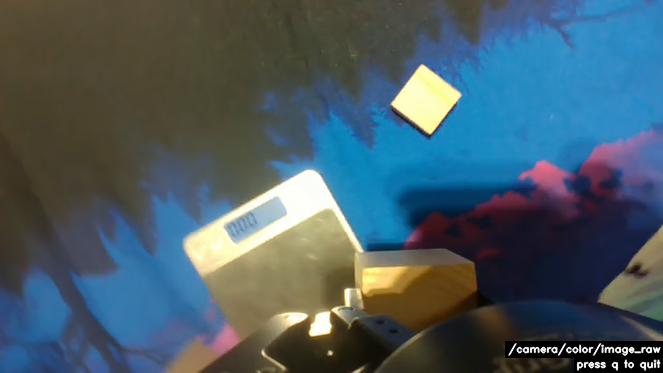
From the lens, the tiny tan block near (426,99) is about 28 cm away.
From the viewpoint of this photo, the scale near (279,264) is 31 cm away.
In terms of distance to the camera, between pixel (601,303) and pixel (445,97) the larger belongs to pixel (601,303).
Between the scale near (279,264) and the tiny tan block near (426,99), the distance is 14 cm.
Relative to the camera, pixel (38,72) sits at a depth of 32 cm.
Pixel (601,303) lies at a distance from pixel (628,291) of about 2 cm.
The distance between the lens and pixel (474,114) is 31 cm.
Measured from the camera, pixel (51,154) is 32 cm away.
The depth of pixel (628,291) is 32 cm.
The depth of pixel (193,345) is 34 cm.
